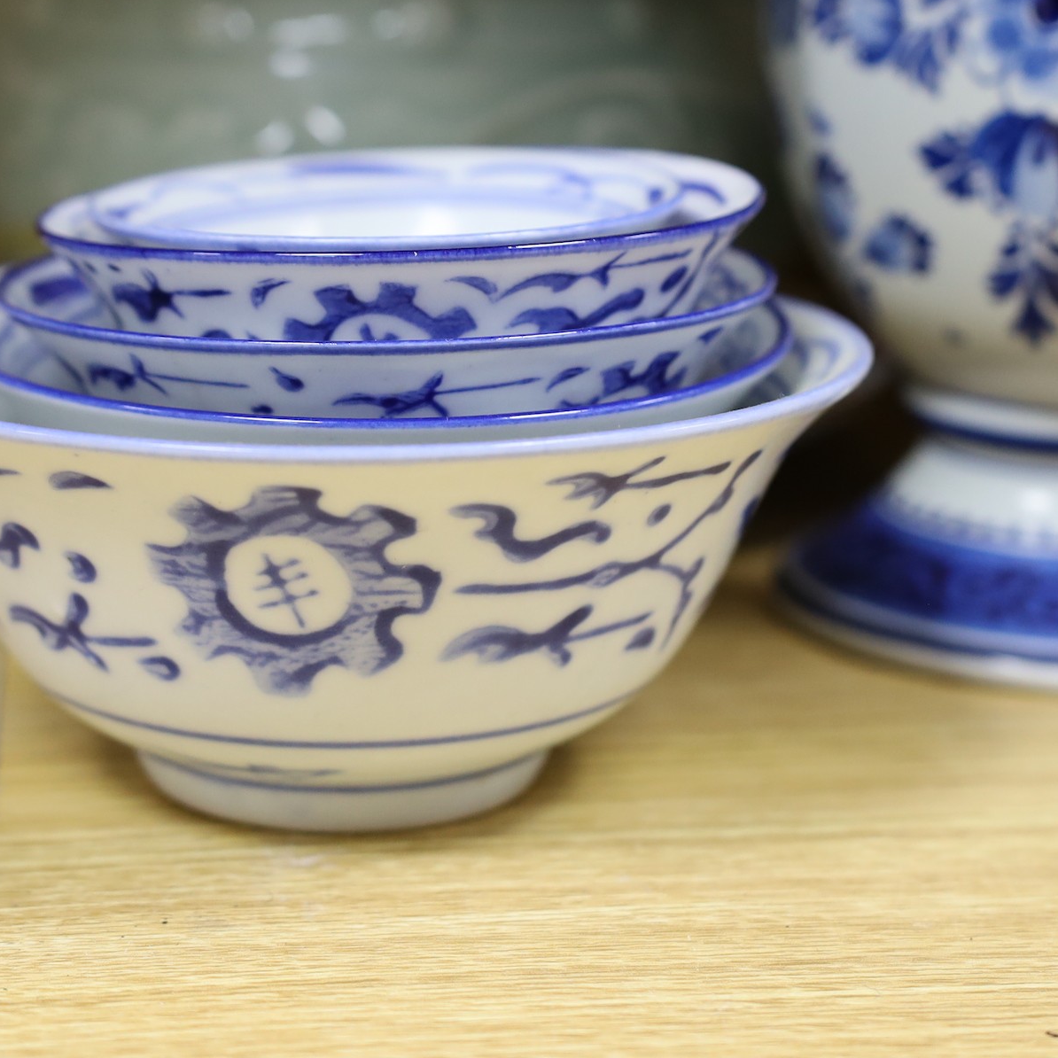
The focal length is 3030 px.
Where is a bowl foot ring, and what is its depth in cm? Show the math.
Pixel: (342, 798)
Edges: (154, 783), (522, 790)
Span in pixels = sqrt((522 - 154)^2 + (790 - 783)^2) = 368 px
Physical span: about 5.4 cm
Depth = focal length * physical span / span in pixels = 3030 * 5.4 / 368 = 44.5 cm
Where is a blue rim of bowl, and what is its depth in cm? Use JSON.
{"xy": [329, 454], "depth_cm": 39.2}
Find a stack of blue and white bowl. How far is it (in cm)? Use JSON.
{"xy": [353, 456], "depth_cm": 39.2}
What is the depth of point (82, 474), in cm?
40.2
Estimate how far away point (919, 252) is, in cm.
51.0
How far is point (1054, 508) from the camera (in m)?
0.53
